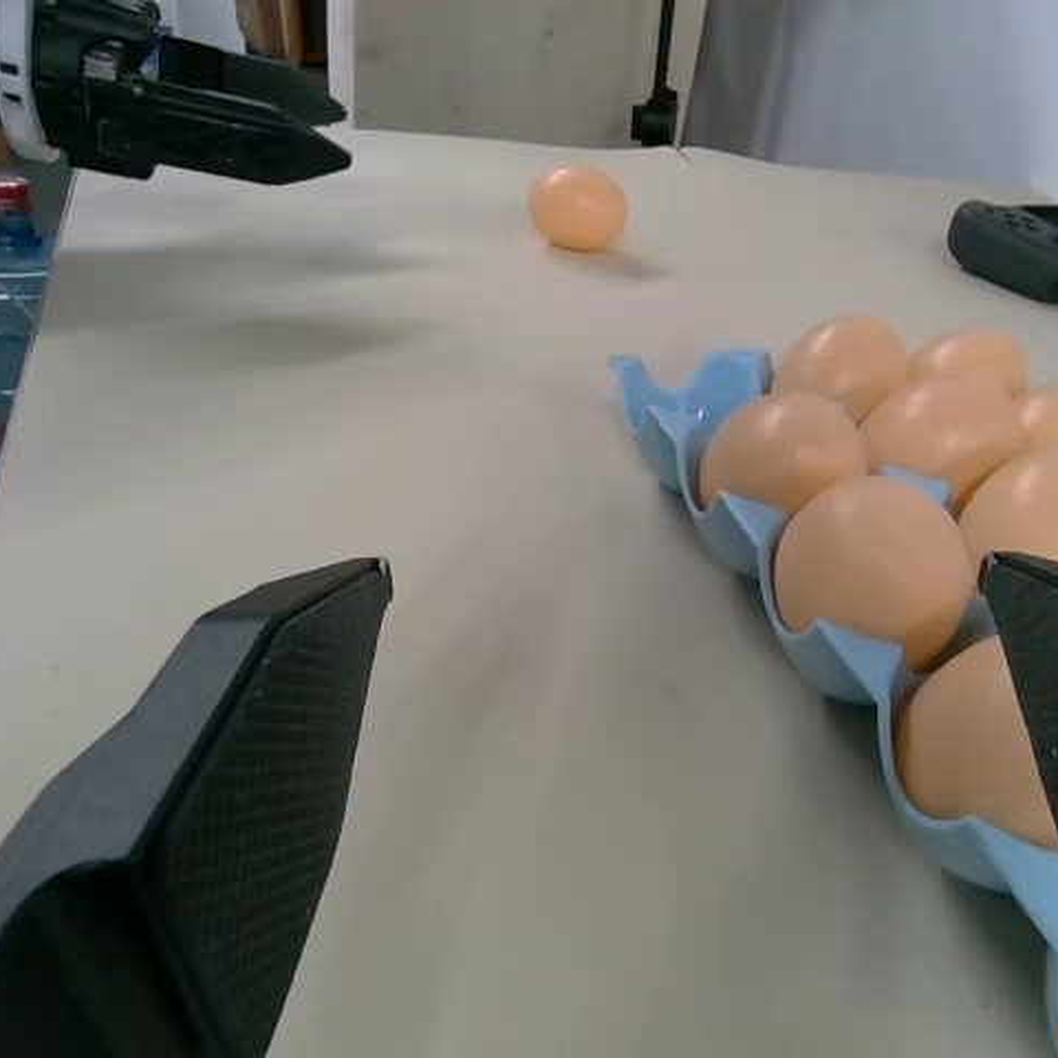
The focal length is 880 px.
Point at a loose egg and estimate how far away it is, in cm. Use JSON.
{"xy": [576, 203], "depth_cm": 43.5}
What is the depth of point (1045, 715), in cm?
9.0
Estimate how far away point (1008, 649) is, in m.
0.10
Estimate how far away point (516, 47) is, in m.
0.97
